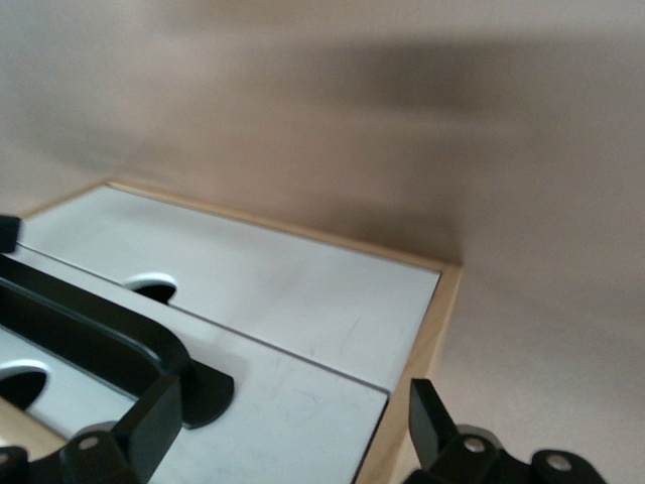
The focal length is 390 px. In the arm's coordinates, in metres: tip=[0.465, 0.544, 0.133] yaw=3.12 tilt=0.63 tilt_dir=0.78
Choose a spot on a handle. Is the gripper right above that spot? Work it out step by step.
Handle: pixel (95, 328)
Where the gripper would land: (397, 235)
Offset right in the picture ~ -0.106 m
Offset up in the picture ~ 0.003 m
Picture right, in the arm's axes = (cos(yaw), sin(yaw)) = (cos(3.12), sin(3.12)) = (-1.000, 0.022)
Picture up, in the arm's axes = (-sin(yaw), cos(yaw)) = (-0.022, -1.000)
Move = offset right * picture right + offset up * picture up = -0.106 * (-1.000, 0.022) + 0.003 * (-0.022, -1.000) = (0.106, -0.005) m
Target = tip + move = (0.465, 0.544) + (0.106, -0.005) = (0.571, 0.539) m
Distance to move = sqrt(0.106**2 + (-0.005)**2) = 0.106 m
Lined up (within 0.02 m)? 0.106 >= 0.02, so no
